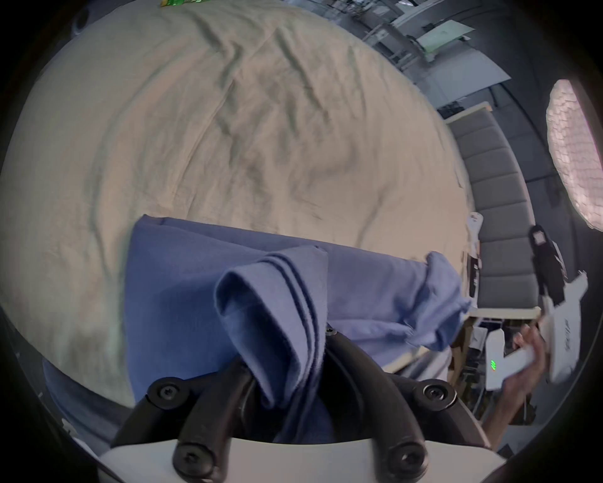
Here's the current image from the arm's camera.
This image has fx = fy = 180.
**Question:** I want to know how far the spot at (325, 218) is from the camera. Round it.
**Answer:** The distance between the lens and the spot at (325, 218) is 0.17 m.

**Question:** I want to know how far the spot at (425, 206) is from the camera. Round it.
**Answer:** The distance between the lens and the spot at (425, 206) is 0.28 m.

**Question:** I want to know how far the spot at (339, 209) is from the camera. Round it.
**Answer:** The distance between the lens and the spot at (339, 209) is 0.17 m.

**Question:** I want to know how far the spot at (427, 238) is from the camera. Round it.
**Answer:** The distance between the lens and the spot at (427, 238) is 0.27 m.

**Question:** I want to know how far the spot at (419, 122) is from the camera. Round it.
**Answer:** The distance between the lens and the spot at (419, 122) is 0.37 m.

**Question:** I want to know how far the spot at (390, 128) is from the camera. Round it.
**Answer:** The distance between the lens and the spot at (390, 128) is 0.25 m.

